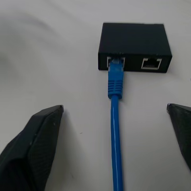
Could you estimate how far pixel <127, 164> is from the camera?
approximately 84 mm
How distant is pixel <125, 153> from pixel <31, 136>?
approximately 51 mm
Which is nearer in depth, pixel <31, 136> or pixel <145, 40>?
pixel <31, 136>
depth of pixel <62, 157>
approximately 88 mm
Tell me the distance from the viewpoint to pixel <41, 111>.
approximately 83 mm
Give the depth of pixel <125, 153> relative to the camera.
approximately 87 mm
